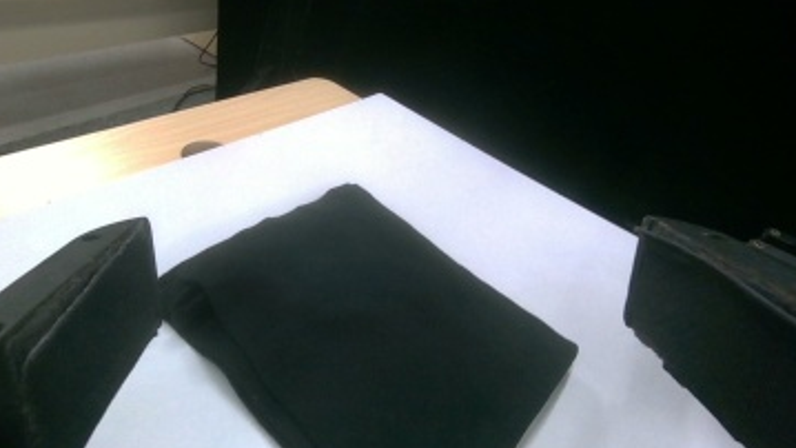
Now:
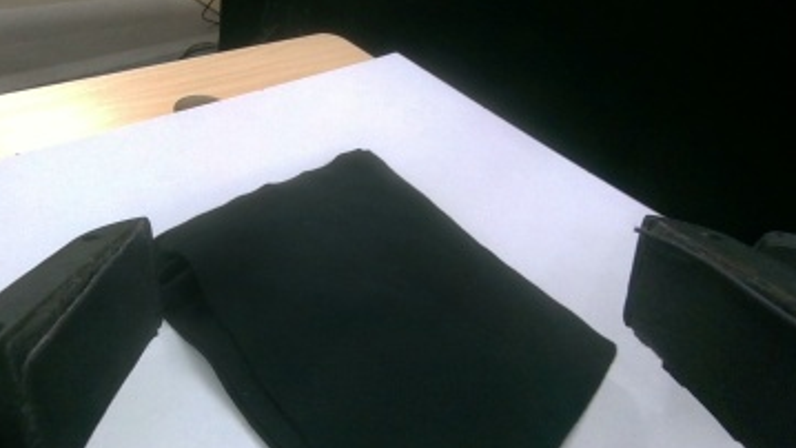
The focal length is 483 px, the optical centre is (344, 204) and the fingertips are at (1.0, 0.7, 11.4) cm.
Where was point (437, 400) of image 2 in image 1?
[419, 398]
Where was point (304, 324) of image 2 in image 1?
[303, 337]
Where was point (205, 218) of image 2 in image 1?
[212, 250]
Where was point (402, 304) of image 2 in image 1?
[388, 318]
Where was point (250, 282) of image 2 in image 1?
[255, 303]
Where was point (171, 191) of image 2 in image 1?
[182, 229]
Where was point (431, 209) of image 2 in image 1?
[413, 234]
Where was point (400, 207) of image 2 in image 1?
[385, 233]
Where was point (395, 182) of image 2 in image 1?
[381, 212]
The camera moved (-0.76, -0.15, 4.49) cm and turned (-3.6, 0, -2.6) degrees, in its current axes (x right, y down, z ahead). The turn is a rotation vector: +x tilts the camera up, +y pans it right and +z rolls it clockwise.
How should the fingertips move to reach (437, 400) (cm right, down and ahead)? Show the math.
In image 1: (419, 398)
Lens distortion: small
Corrected for the turn = (419, 398) rotated by (3.6, 0, 2.6) degrees = (409, 367)
Disparity in y = 367 - 400 = -33 px
Pixels from centre = 367 - 204 = 163 px
Depth = (focal length * move down - pixels from centre * move ahead) / disparity = (483 * (-0.15) - 163 * 4.49) / (-33) = (-72.45 - 731.87) / (-33) = -804.32 / (-33) = 24.4 cm
Right of the camera = (x - centre x) * depth / focal length = (437 - 344) * 24.4 / 483 = 4.7 cm
Down from the camera = (y - centre y) * depth / focal length = (400 - 204) * 24.4 / 483 = 9.9 cm
Offset = (right, down, depth) - fingertips = (4.7, 9.9, 24.4) - (1.0, 0.7, 11.4) = (3.7, 9.2, 13.0) cm
Between the fingers? no
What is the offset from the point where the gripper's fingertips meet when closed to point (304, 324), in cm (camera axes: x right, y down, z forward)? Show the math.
In image 1: (303, 337)
Lens distortion: small
Corrected for the turn = (303, 337) rotated by (3.6, 0, 2.6) degrees = (298, 303)
Disparity in y = 303 - 324 = -21 px
Pixels from centre = 303 - 204 = 99 px
Depth = (focal length * move down - pixels from centre * move ahead) / disparity = (483 * (-0.15) - 99 * 4.49) / (-21) = (-72.45 - 444.51) / (-21) = -516.96 / (-21) = 24.6 cm
Right of the camera = (x - centre x) * depth / focal length = (304 - 344) * 24.6 / 483 = -2.0 cm
Down from the camera = (y - centre y) * depth / focal length = (324 - 204) * 24.6 / 483 = 6.1 cm
Offset = (right, down, depth) - fingertips = (-2.0, 6.1, 24.6) - (1.0, 0.7, 11.4) = (-3.0, 5.4, 13.2) cm
Between the fingers? no
